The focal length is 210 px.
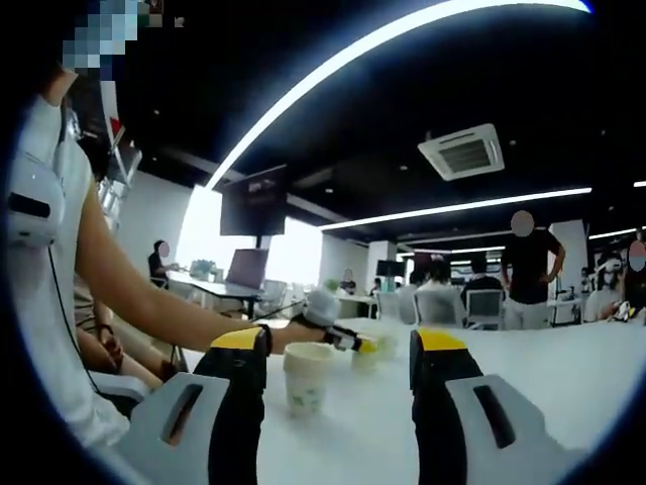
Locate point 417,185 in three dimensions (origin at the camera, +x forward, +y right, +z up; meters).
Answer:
(3.941, 1.651, 0.996)

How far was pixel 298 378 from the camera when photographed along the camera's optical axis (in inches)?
9.28

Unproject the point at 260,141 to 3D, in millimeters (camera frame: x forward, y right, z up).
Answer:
(3293, -1266, 1619)

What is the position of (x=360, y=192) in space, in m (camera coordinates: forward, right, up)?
(4.629, 0.588, 0.951)

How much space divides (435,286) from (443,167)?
5.510 ft

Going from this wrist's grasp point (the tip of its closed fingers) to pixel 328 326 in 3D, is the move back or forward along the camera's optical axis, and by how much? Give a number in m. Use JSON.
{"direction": "forward", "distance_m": 0.305}

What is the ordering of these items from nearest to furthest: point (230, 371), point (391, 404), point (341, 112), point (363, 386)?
point (230, 371)
point (391, 404)
point (363, 386)
point (341, 112)

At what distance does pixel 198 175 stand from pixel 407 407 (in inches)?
212.39

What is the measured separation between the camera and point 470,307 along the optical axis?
75.95 inches

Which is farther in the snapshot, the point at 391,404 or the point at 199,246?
the point at 199,246

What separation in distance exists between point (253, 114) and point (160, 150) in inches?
86.72

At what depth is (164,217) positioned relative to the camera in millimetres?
3770

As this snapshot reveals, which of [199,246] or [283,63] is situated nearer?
[283,63]

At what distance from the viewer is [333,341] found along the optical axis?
1.373ft

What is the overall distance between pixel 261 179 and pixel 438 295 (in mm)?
1578

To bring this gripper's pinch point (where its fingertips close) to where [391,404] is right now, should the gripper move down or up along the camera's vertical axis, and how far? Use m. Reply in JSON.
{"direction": "down", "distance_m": 0.246}

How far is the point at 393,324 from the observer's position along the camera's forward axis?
1.17 meters

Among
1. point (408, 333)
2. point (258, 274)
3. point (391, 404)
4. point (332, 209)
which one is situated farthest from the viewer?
point (332, 209)

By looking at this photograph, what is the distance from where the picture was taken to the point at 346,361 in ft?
1.72

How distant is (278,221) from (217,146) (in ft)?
10.69

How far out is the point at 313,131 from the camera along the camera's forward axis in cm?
299.5

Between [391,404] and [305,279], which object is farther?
[305,279]

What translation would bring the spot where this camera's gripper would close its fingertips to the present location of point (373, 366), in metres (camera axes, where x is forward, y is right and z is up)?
(0.360, 0.095, -0.294)

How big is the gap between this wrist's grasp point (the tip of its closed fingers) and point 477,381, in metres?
0.09

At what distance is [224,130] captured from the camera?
286.7 cm

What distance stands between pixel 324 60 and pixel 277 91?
0.76 meters

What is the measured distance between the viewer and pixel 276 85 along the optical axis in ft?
6.72
